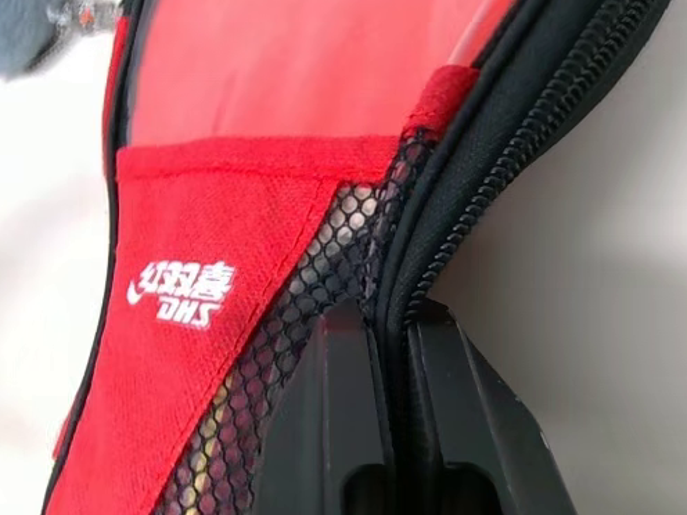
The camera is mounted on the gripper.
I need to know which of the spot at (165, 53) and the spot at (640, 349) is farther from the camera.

the spot at (165, 53)

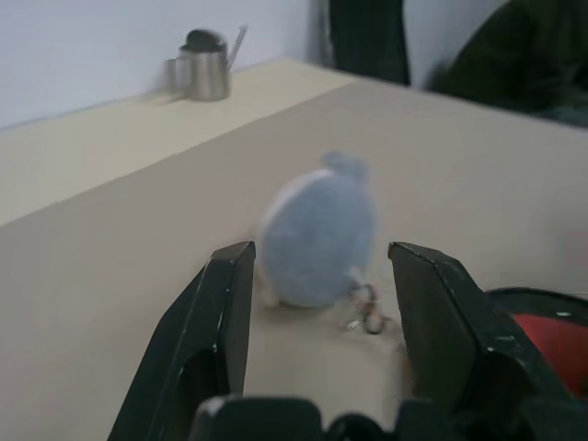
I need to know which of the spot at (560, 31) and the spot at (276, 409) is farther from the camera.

the spot at (560, 31)

